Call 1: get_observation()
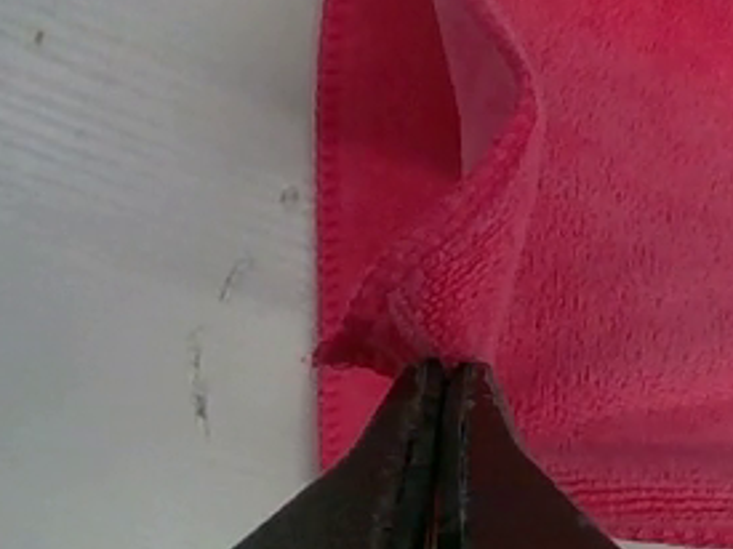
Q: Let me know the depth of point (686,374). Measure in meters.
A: Point (686,374) sits about 0.252 m away.
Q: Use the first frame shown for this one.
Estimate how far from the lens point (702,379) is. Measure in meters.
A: Depth: 0.254 m.
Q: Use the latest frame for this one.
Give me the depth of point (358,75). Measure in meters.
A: It's about 0.225 m away.
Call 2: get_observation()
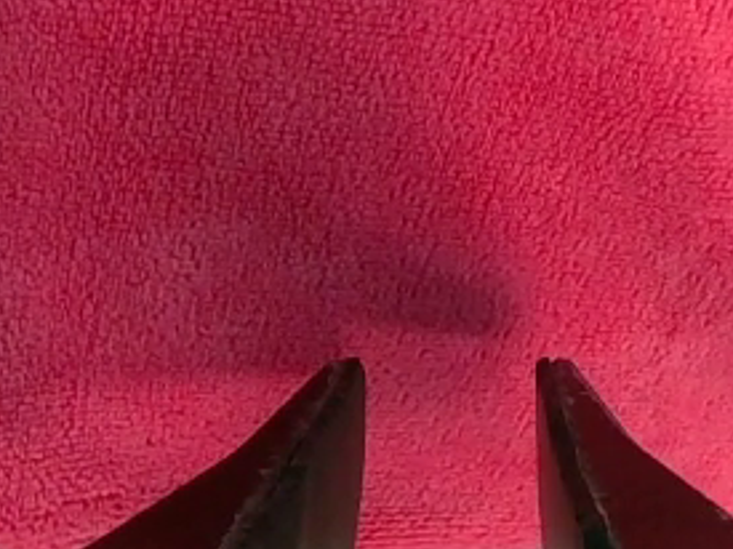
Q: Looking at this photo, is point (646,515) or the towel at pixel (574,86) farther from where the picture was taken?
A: The towel at pixel (574,86), it's more distant.
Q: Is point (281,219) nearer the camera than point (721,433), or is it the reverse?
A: Point (281,219), I think.
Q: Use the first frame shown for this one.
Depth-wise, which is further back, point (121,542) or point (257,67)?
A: My answer is point (121,542).
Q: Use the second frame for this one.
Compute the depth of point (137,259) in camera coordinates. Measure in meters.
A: Its depth is about 0.143 m.
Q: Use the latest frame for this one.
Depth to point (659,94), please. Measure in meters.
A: 0.136 m.
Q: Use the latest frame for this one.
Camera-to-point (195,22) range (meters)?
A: Estimated at 0.124 m.
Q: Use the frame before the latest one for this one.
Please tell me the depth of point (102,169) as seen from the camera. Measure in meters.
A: Roughly 0.232 m.
